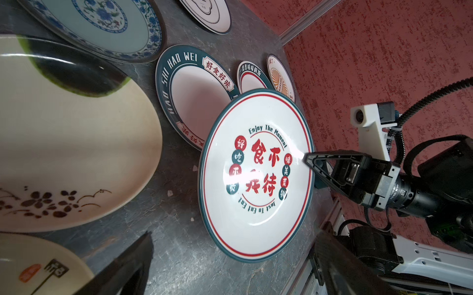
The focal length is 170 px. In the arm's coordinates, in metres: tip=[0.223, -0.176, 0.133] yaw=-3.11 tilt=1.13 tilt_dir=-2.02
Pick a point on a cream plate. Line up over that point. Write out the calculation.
Cream plate: pixel (255, 175)
Spot straight below the gripper: (147, 239)
Error right in the picture ≈ 0.095 m
Error up in the picture ≈ 0.070 m
Picture right, in the arm's axes = (cos(yaw), sin(yaw)) = (cos(-3.11), sin(-3.11)) = (-1.000, -0.032)
Picture up, in the arm's axes = (-sin(yaw), cos(yaw)) = (0.032, -1.000)
Move = error right × picture right + error up × picture up = 0.095 × (-1.000, -0.032) + 0.070 × (0.032, -1.000) = (-0.093, -0.073) m
Target = tip + move = (0.223, -0.176) + (-0.093, -0.073) = (0.130, -0.249) m
Length of the move = √((-0.093)² + (-0.073)²) = 0.118 m
Lined up already (within 0.02 m)? 0.118 ≥ 0.02, so no
